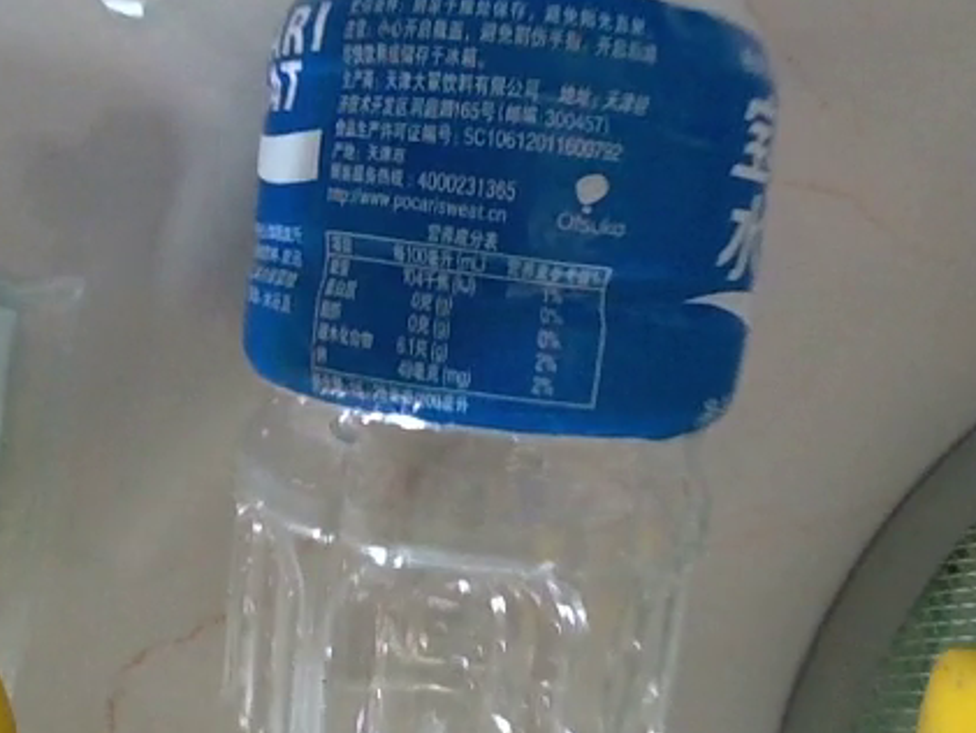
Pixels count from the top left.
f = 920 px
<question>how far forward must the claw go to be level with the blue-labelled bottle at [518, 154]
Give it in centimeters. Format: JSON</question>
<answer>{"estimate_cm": 2.2}</answer>
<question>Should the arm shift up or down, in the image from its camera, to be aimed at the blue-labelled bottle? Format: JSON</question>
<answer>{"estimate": "up"}</answer>
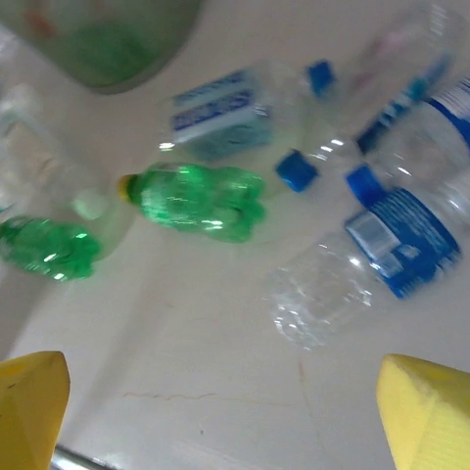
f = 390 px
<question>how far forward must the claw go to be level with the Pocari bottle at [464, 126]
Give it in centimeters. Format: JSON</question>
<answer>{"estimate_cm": 17.5}</answer>
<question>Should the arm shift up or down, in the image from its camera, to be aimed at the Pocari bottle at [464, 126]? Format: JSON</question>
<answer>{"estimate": "up"}</answer>
